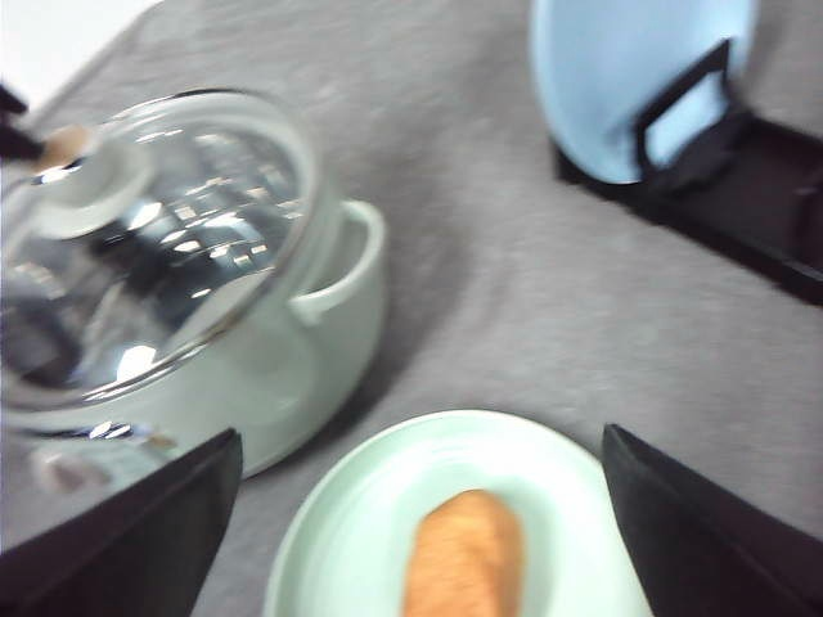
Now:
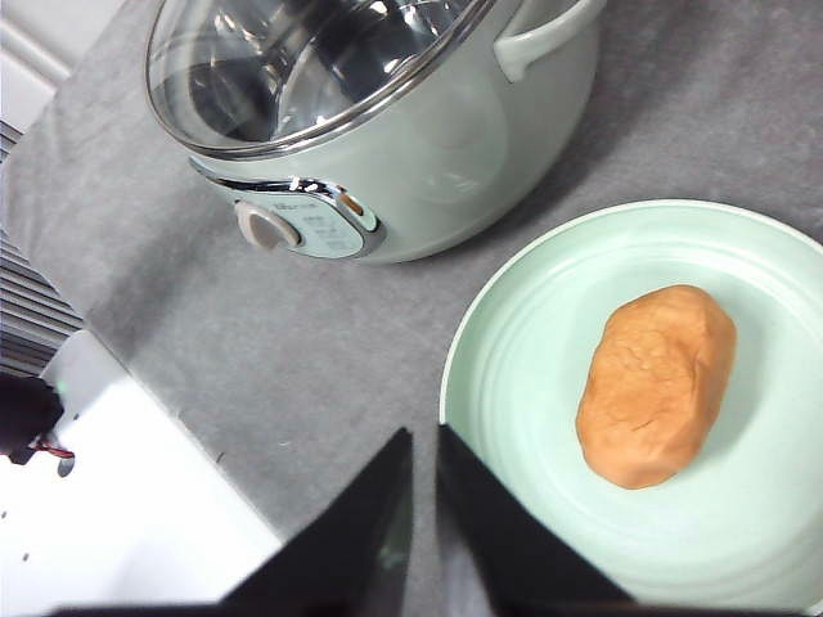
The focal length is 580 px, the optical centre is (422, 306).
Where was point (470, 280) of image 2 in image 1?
[290, 497]
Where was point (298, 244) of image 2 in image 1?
[105, 484]
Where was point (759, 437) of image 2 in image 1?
out of view
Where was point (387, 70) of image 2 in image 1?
[200, 296]
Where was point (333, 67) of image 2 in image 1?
[144, 302]
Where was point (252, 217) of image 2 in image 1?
[52, 464]
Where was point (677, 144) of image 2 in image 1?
[458, 358]
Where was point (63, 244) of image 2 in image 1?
out of view
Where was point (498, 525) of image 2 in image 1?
on the gripper
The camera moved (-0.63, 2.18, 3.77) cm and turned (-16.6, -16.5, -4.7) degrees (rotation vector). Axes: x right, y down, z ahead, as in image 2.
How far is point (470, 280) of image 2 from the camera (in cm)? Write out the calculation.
Match in image 1: (290, 497)
Lens distortion: small
Corrected for the turn = (290, 497) rotated by (16.6, 16.5, 4.7) degrees = (455, 315)
Shift in y = 315 − 280 = 35 px
Pixels from centre = 315 − 306 = 9 px
Depth = (focal length × move down − pixels from centre × move ahead) / shift = (580 × 2.18 − 9 × 3.77) / 35 = (1264.4 − 33.93) / 35 = 1230.47 / 35 = 35.2 cm
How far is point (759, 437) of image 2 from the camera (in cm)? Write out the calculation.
Match in image 1: out of view, so can't triangulate
Estimated depth ≈ 25.7 cm
